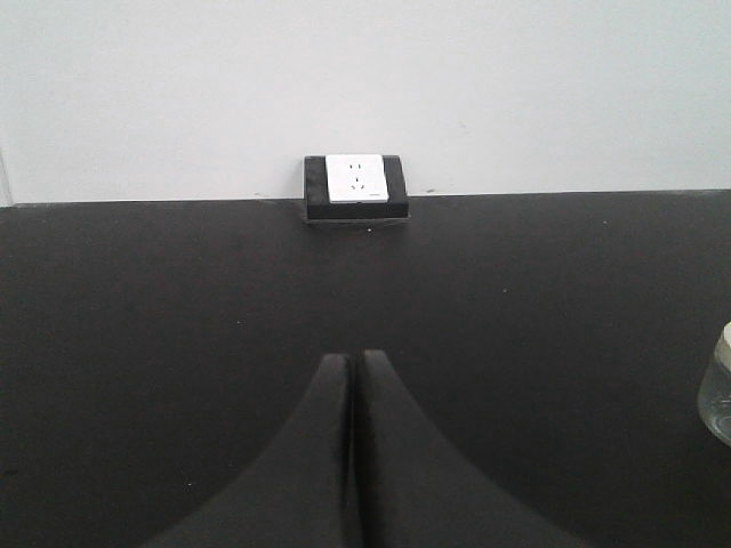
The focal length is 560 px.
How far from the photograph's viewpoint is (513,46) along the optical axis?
813mm

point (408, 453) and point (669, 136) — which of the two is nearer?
point (408, 453)

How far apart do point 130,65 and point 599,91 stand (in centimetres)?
68.0

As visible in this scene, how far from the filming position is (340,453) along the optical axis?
0.081 m

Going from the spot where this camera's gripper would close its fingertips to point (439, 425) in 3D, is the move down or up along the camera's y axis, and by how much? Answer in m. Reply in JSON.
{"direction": "down", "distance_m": 0.109}

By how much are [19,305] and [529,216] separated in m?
0.664

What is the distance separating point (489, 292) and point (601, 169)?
16.94 inches

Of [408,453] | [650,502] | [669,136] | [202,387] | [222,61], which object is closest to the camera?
[408,453]

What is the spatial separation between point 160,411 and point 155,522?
4.07 inches

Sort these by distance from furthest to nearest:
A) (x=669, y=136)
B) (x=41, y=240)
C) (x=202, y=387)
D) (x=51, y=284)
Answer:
1. (x=669, y=136)
2. (x=41, y=240)
3. (x=51, y=284)
4. (x=202, y=387)

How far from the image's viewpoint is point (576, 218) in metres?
0.831

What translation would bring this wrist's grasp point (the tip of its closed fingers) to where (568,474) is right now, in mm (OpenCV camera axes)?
(152, 131, 282)

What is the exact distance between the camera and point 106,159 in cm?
81.1

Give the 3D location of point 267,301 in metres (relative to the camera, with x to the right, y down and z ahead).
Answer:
(-0.092, 0.058, 0.601)

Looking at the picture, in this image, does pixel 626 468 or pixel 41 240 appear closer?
pixel 626 468

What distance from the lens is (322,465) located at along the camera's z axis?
7.5 cm

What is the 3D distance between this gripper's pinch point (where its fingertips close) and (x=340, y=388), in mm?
23

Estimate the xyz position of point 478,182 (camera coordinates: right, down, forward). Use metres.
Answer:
(0.201, -0.106, 0.907)

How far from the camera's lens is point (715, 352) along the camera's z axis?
0.428 metres

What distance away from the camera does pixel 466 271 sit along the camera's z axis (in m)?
0.675

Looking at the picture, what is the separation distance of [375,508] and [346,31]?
76.7 cm

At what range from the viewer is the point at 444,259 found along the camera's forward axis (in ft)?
2.302

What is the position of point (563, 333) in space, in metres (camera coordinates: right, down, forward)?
(0.208, 0.086, 0.560)

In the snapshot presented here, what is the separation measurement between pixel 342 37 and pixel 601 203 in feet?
1.559

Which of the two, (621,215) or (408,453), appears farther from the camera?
(621,215)

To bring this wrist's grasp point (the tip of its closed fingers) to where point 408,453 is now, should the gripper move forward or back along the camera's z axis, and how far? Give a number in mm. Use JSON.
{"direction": "back", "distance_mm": 42}

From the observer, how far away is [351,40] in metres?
0.779
